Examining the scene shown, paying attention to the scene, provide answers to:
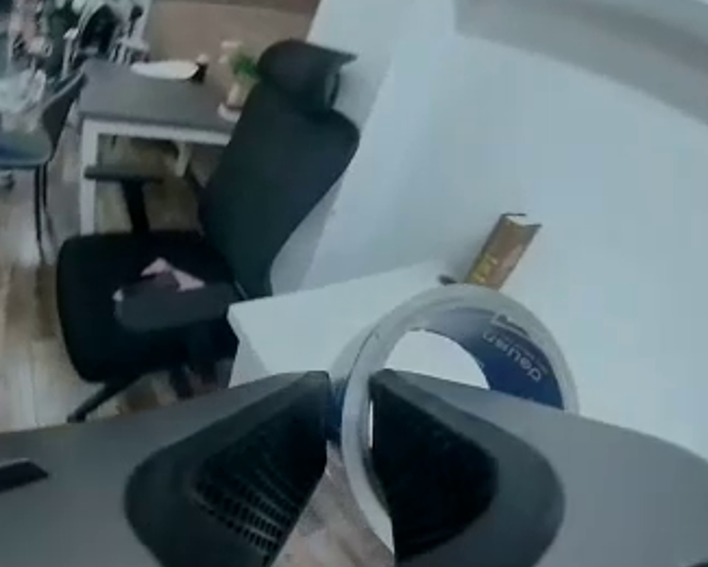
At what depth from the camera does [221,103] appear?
4.615 ft

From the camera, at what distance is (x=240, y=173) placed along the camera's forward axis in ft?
2.915

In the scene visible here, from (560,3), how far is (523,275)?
651 mm

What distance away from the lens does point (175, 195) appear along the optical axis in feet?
6.767

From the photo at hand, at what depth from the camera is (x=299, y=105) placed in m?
0.727

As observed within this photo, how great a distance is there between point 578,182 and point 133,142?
3.122m

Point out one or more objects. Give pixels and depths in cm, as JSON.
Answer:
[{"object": "brown box", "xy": [506, 251], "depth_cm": 62.6}]

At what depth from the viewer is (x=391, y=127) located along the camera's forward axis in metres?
0.790

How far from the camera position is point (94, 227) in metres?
1.079

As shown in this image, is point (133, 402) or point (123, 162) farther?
point (123, 162)

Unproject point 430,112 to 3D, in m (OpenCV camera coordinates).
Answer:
(0.213, -0.463, 0.805)

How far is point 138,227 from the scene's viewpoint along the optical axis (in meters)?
0.961

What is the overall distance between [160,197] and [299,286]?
5.162ft

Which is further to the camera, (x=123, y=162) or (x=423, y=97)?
(x=123, y=162)

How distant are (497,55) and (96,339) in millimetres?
1194

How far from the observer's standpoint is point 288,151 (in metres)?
0.776

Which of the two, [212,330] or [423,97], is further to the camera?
[423,97]

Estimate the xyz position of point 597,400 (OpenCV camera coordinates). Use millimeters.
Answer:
(559, 297, 672)
